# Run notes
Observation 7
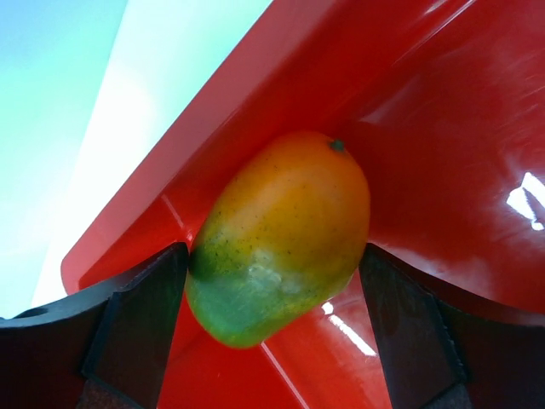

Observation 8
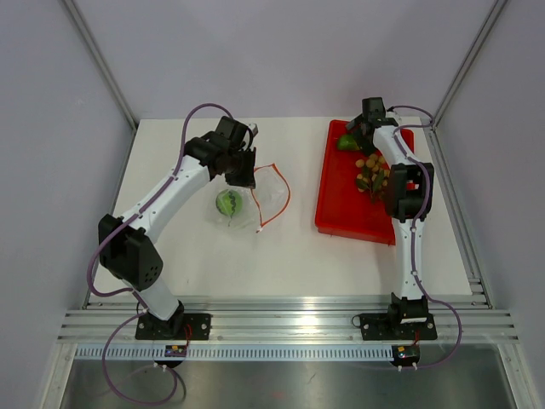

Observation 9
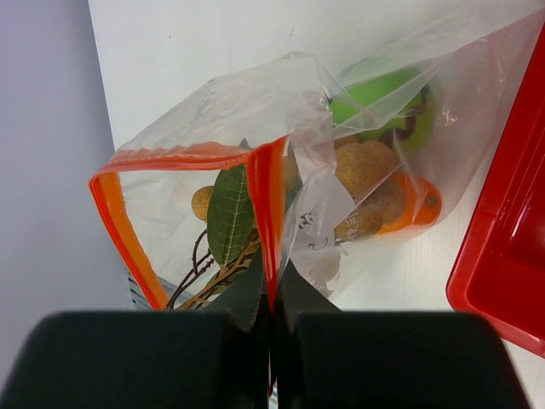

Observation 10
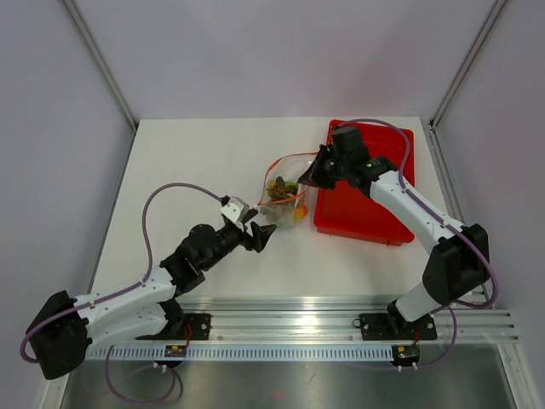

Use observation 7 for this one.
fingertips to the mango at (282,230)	1.4 in
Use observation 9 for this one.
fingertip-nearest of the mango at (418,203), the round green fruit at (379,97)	the mango
